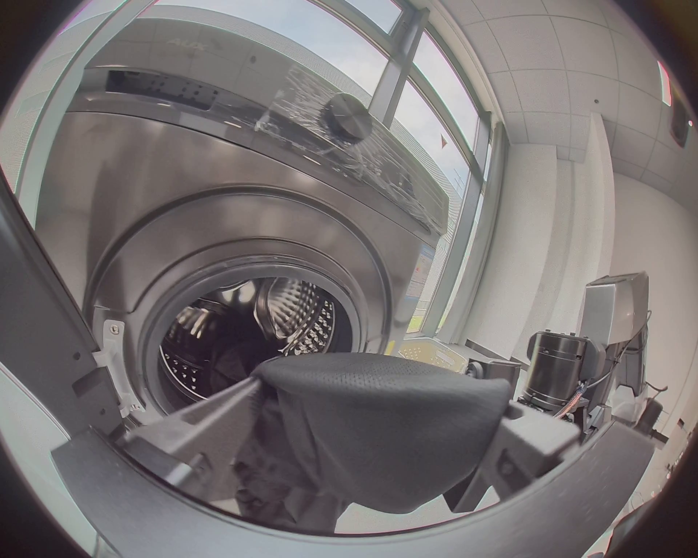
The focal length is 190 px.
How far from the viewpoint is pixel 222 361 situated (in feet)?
1.037

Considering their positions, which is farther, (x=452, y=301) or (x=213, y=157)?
(x=452, y=301)

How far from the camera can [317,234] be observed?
0.214 meters

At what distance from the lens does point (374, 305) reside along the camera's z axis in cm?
31.7

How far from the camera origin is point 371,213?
0.778 feet

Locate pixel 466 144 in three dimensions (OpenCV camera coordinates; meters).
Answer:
(1.191, -1.352, 1.459)

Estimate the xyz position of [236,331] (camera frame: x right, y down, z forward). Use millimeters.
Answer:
(-304, 145, 454)

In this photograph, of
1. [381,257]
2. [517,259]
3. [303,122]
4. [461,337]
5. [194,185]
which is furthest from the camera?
[461,337]

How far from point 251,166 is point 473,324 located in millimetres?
2552

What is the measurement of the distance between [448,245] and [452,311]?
0.762 metres

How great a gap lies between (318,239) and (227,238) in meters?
0.100

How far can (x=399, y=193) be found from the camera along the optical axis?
24.6 cm

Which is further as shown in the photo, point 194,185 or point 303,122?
point 303,122

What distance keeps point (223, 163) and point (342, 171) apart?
0.394 ft

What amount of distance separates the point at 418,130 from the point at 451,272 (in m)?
1.428

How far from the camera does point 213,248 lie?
0.503ft

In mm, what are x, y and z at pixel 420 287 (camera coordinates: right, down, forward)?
(148, 18, 375)

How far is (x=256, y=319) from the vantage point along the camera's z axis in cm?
47.3

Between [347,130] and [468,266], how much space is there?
86.85 inches

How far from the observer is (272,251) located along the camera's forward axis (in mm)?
190

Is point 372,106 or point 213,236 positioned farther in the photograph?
point 372,106

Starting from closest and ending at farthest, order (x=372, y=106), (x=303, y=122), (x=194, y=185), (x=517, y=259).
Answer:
(x=194, y=185) < (x=303, y=122) < (x=372, y=106) < (x=517, y=259)

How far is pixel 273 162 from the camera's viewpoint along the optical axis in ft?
0.490
